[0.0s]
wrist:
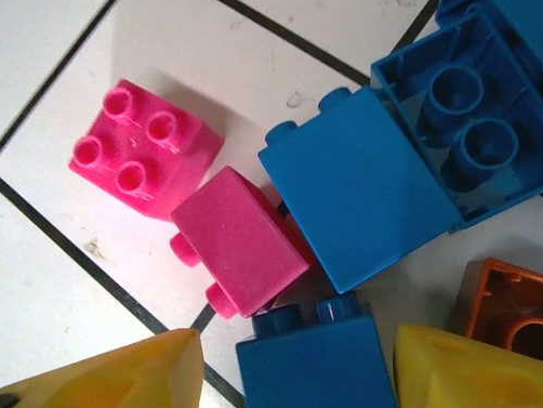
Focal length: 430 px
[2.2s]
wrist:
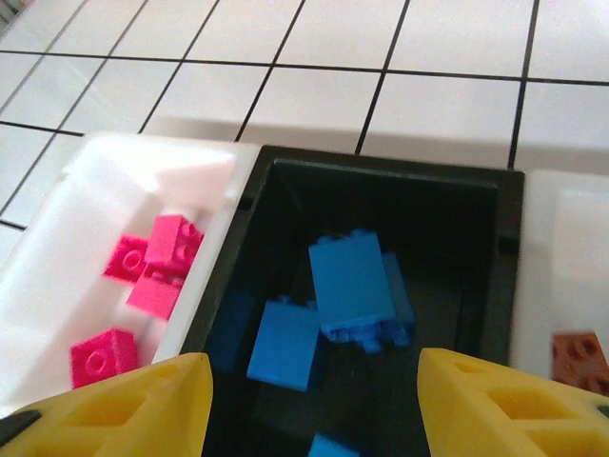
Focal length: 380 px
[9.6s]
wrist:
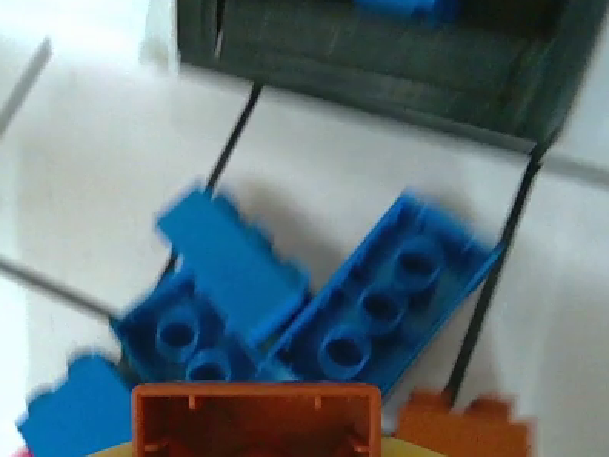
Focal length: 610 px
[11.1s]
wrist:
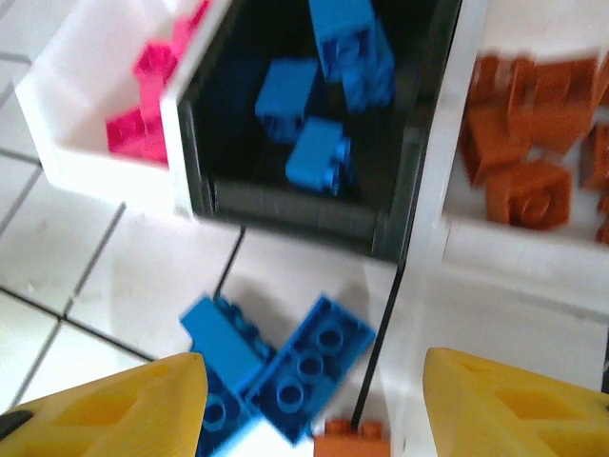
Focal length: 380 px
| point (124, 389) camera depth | 2.8 inches |
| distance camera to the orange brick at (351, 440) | 6.1 inches |
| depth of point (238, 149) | 8.9 inches |
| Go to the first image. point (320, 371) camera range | 3.6 inches |
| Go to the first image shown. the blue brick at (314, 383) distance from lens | 3.6 inches |
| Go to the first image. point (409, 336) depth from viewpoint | 3.3 inches |
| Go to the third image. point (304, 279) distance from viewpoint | 6.7 inches |
